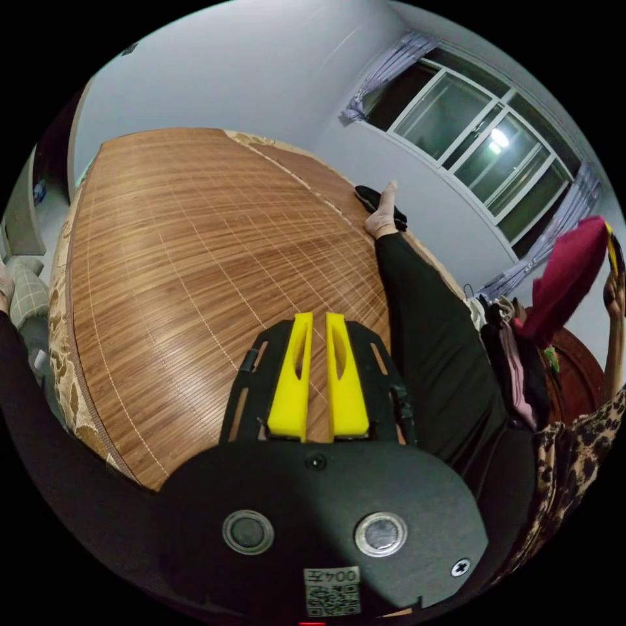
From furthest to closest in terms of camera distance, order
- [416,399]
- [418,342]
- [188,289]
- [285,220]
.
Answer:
1. [285,220]
2. [418,342]
3. [416,399]
4. [188,289]

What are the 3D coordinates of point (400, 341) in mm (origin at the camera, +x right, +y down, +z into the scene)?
(217, 58, 433)

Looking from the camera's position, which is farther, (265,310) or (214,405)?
(265,310)

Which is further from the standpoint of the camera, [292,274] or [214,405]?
[292,274]

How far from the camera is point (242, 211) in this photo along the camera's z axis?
17.85 inches

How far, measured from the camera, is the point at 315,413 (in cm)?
27.5

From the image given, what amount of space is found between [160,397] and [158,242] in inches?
11.79

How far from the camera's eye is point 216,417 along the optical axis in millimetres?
202

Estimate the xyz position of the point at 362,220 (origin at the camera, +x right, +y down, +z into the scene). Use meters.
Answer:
(0.258, -0.523, 0.889)

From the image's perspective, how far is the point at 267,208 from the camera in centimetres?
52.0

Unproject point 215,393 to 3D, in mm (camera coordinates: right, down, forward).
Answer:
(-135, 102, 218)

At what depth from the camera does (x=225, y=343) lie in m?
0.26

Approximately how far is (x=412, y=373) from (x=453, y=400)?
0.11 m

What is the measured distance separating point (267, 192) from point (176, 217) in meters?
0.38

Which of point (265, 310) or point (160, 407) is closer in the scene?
point (160, 407)

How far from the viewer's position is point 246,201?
19.33 inches

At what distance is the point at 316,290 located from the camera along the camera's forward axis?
42.8 cm

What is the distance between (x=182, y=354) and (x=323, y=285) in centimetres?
33.9

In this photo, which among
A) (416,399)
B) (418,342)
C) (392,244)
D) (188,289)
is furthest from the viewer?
(392,244)

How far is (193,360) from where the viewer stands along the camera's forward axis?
225mm

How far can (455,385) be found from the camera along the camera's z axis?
28.6 cm

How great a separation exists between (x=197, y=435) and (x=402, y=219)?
1558 millimetres

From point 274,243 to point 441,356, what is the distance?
1.575 ft
